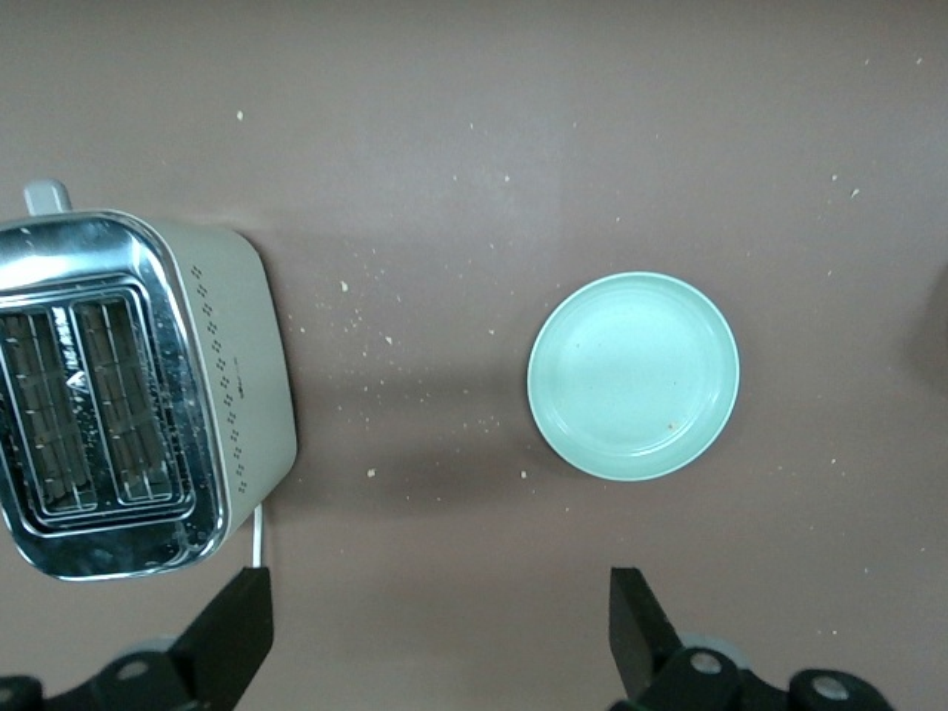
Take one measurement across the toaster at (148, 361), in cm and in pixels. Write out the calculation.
True size ≈ 23.8 cm
Endpoints: (148, 221), (148, 573)
Size in the image = 573 − 221 = 352 px
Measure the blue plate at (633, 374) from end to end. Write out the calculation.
True size ≈ 19.9 cm
Endpoints: (528, 376), (738, 376)
Size in the image = 738 − 528 = 210 px
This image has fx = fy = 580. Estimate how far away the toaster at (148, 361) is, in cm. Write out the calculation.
Distance from the camera = focal length × true size / size in the image = 580 × 23.8 / 352 = 39.2 cm
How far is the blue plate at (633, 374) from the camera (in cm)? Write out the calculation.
Distance from the camera = focal length × true size / size in the image = 580 × 19.9 / 210 = 55.0 cm
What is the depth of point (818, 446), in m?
0.571
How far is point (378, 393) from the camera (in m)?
0.558
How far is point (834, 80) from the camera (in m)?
0.513
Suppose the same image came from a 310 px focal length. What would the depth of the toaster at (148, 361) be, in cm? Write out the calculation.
Distance from the camera = focal length × true size / size in the image = 310 × 23.8 / 352 = 21.0 cm
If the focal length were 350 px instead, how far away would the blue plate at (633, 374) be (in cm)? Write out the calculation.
Distance from the camera = focal length × true size / size in the image = 350 × 19.9 / 210 = 33.2 cm
